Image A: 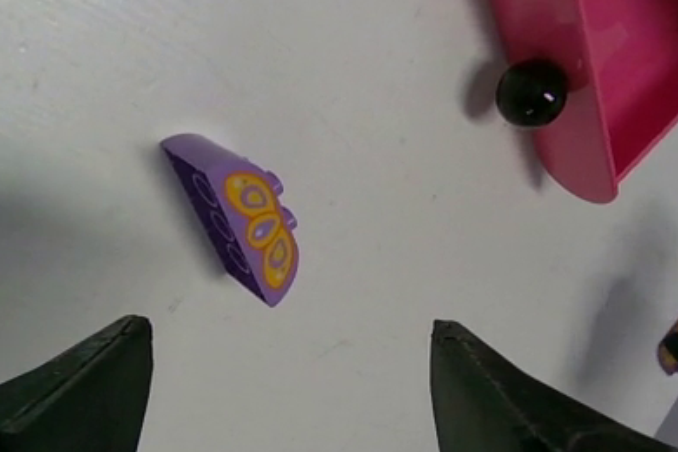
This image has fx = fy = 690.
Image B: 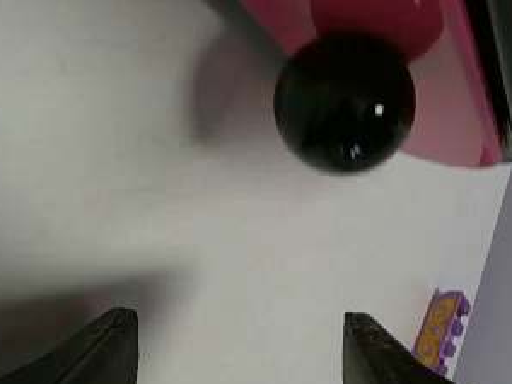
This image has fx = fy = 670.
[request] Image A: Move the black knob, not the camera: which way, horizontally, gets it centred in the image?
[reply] left
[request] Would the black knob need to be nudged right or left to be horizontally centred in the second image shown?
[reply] left
